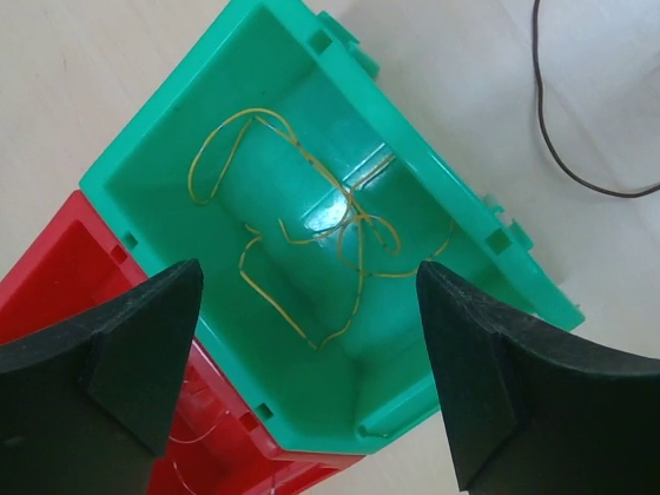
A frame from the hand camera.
- forward distance from the fingertips along the gripper's pointing direction to the red box at [76, 268]: 5.3 cm
- the red box at [76, 268] sideways correction: Left by 12.8 cm
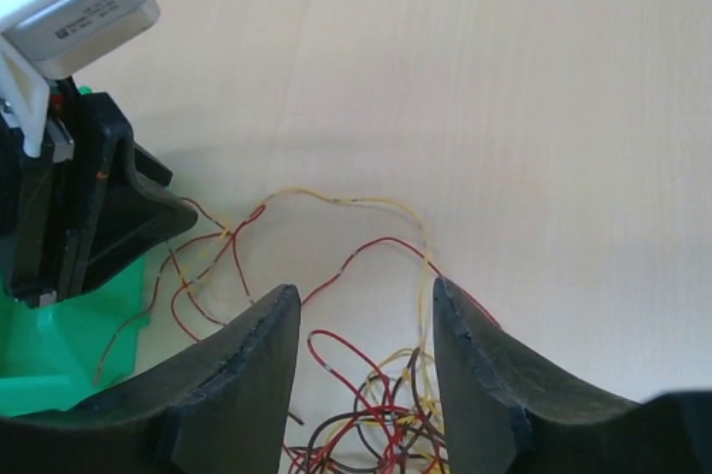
- forward distance from the fingertips along the gripper's pointing direction to the green bin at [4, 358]: 8.7 cm
- the green bin sideways correction: Left by 24.4 cm
